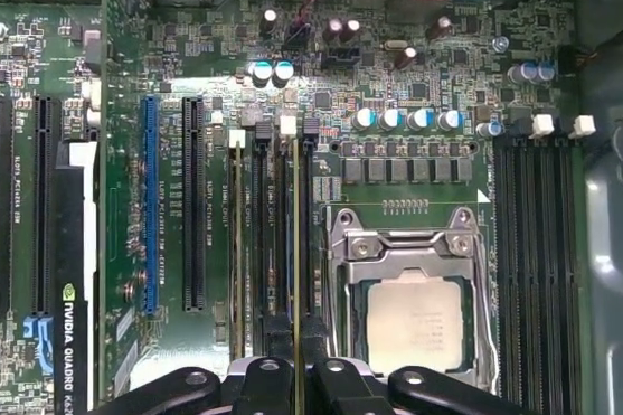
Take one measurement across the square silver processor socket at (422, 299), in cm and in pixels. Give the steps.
Real span ≈ 7.5 cm
Edge pixels: (326, 300), (488, 299)
Span in the image = √((488 - 326)² + (300 - 299)²) = 162 px
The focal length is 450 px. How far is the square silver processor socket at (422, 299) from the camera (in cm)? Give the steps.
Depth = focal length × real span / span in the image = 450 × 7.5 / 162 = 20.8 cm
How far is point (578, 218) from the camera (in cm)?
21.0
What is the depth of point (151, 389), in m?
0.096
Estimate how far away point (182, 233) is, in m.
0.190
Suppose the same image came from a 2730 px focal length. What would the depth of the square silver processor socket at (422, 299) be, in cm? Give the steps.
Depth = focal length × real span / span in the image = 2730 × 7.5 / 162 = 126.4 cm
